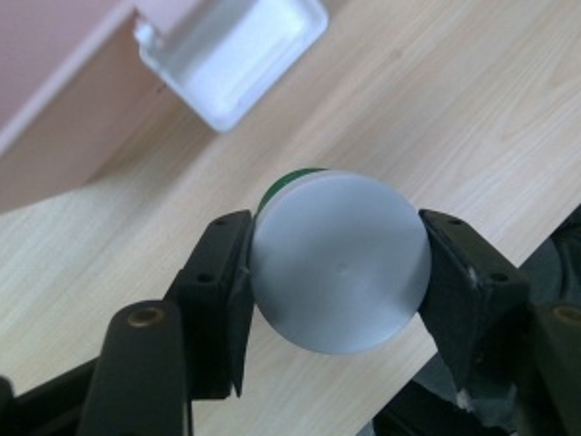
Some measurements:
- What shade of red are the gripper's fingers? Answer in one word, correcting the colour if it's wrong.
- Black
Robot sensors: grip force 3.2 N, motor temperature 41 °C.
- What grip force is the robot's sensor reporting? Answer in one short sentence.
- The reported grip force is 3.2 N.
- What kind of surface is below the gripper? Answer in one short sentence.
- It is a light surface with a wood grain.
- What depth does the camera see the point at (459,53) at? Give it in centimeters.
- Approx. 23.5 cm.
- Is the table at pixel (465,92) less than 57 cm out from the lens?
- Yes.
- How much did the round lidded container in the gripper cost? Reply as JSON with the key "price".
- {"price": "can't tell from the photo"}
